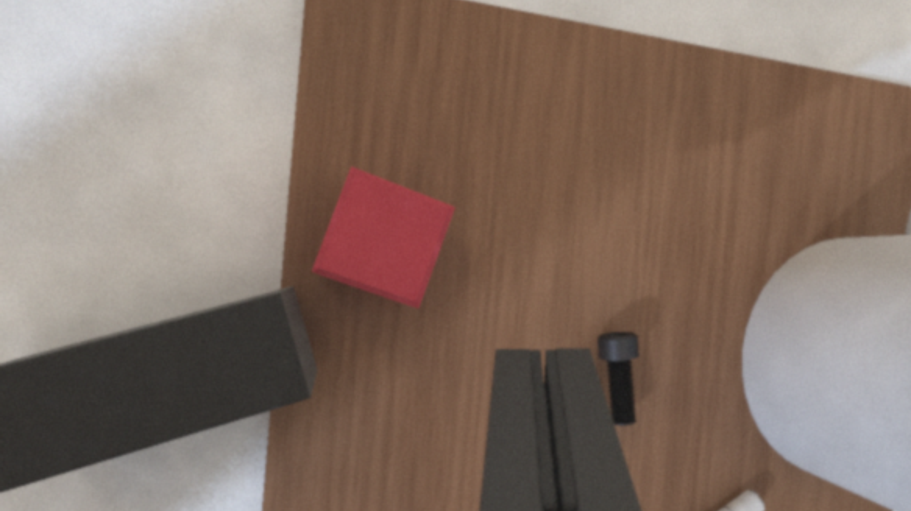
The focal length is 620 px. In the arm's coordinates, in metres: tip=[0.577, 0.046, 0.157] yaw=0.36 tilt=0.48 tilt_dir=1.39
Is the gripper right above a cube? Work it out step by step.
Cube: at (382, 239)
Where the gripper would land: (472, 336)
Gap right in the image ≈ -0.028 m
Gap up in the image ≈ 0.029 m
Image right, in the arm's axes = (cos(yaw), sin(yaw)) = (cos(0.36), sin(0.36)) = (0.936, 0.352)
Image up, in the arm's axes = (-sin(yaw), cos(yaw)) = (-0.352, 0.936)
Move = gap right * image right + gap up * image up = -0.028 * (0.936, 0.352) + 0.029 * (-0.352, 0.936) = (-0.036, 0.017) m
Target = tip + move = (0.577, 0.046) + (-0.036, 0.017) = (0.541, 0.063) m
Length of the move = sqrt((-0.036)^2 + 0.017^2) = 0.040 m
Lined up (within 0.02 m)? 0.040 >= 0.02, so no
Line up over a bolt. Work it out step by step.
Bolt: at (620, 373)
Where the gripper would land: (472, 336)
Gap right in the image ≈ 0.044 m
Gap up in the image ≈ -0.011 m
Image right, in the arm's axes = (cos(yaw), sin(yaw)) = (cos(0.36), sin(0.36)) = (0.936, 0.352)
Image up, in the arm's axes = (-sin(yaw), cos(yaw)) = (-0.352, 0.936)
Move = gap right * image right + gap up * image up = 0.044 * (0.936, 0.352) + (-0.011) * (-0.352, 0.936) = (0.045, 0.005) m
Target = tip + move = (0.577, 0.046) + (0.045, 0.005) = (0.622, 0.051) m
Length of the move = sqrt(0.045^2 + 0.005^2) = 0.045 m
Lined up to begin with (within 0.02 m)? 0.045 >= 0.02, so no
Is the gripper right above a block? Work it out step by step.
Block: at (150, 385)
Where the gripper would land: (472, 336)
Gap right in the image ≈ -0.077 m
Gap up in the image ≈ -0.002 m
Image right, in the arm's axes = (cos(yaw), sin(yaw)) = (cos(0.36), sin(0.36)) = (0.936, 0.352)
Image up, in the arm's axes = (-sin(yaw), cos(yaw)) = (-0.352, 0.936)
Move = gap right * image right + gap up * image up = -0.077 * (0.936, 0.352) + (-0.002) * (-0.352, 0.936) = (-0.071, -0.029) m
Target = tip + move = (0.577, 0.046) + (-0.071, -0.029) = (0.506, 0.017) m
Length of the move = sqrt((-0.071)^2 + (-0.029)^2) = 0.077 m
Lined up (within 0.02 m)? 0.077 >= 0.02, so no
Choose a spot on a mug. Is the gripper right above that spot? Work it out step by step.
Mug: at (891, 362)
Where the gripper would land: (472, 336)
Gap right in the image ≈ 0.094 m
Gap up in the image ≈ -0.002 m
Image right, in the arm's axes = (cos(yaw), sin(yaw)) = (cos(0.36), sin(0.36)) = (0.936, 0.352)
Image up, in the arm's axes = (-sin(yaw), cos(yaw)) = (-0.352, 0.936)
Move = gap right * image right + gap up * image up = 0.094 * (0.936, 0.352) + (-0.002) * (-0.352, 0.936) = (0.089, 0.031) m
Target = tip + move = (0.577, 0.046) + (0.089, 0.031) = (0.666, 0.077) m
Length of the move = sqrt(0.089^2 + 0.031^2) = 0.094 m
Lined up (within 0.02 m)? 0.094 >= 0.02, so no
